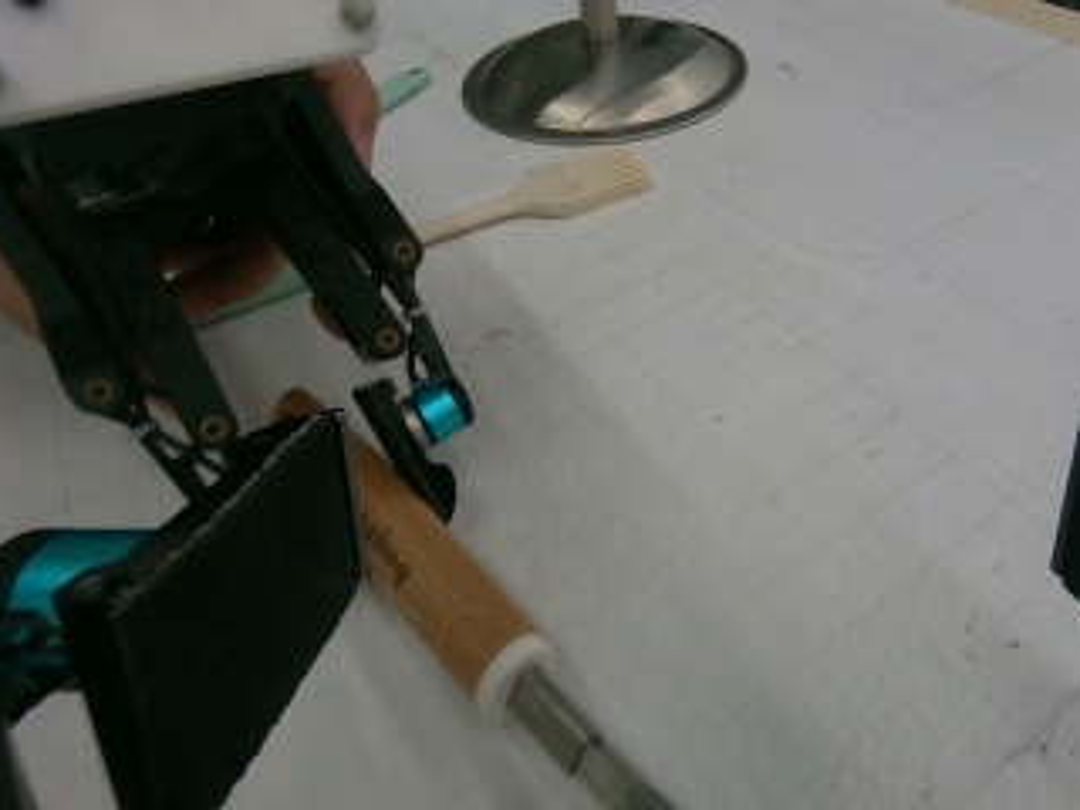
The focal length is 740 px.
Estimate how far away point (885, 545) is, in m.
0.18
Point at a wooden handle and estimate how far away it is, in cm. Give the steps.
Position in the image: (467, 615)
Edge pixels: (387, 592), (449, 535)
Size in the image = sqrt((449 - 387)^2 + (592 - 535)^2) = 84 px
Physical size: about 1.8 cm
Depth = focal length * physical size / size in the image = 740 * 1.8 / 84 = 15.9 cm
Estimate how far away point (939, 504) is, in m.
0.19
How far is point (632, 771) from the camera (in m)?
0.15
